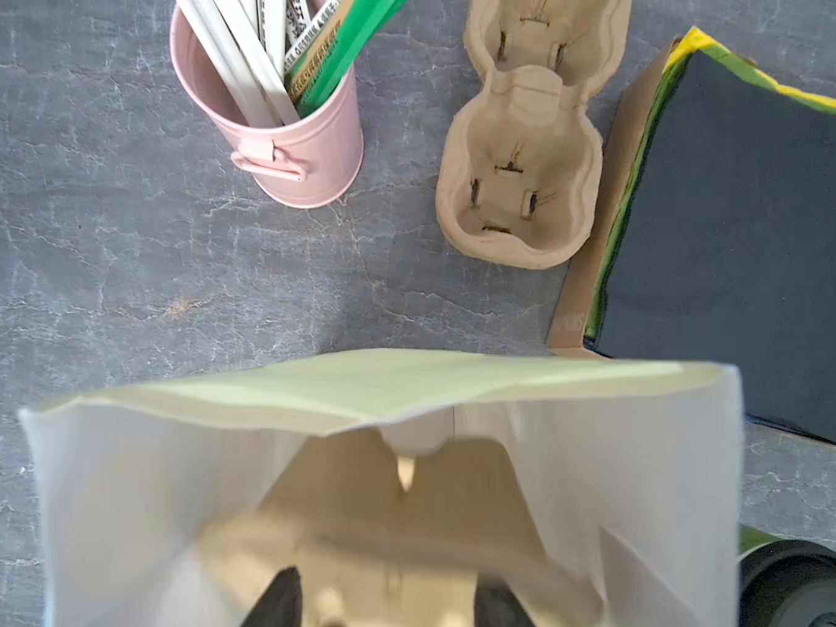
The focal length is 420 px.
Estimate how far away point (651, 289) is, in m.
0.280
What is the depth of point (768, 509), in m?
0.336
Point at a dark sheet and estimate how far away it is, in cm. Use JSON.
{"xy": [785, 214], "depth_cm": 28.3}
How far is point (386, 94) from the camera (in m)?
0.329
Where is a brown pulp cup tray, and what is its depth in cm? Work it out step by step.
Location: (522, 155)
Edge pixels: (458, 113), (600, 138)
Size in the image = sqrt((600 - 458)**2 + (138 - 113)**2) = 144 px
True size ~ 9.6 cm
Distance from the camera = focal length * true size / size in the image = 420 * 9.6 / 144 = 28.0 cm
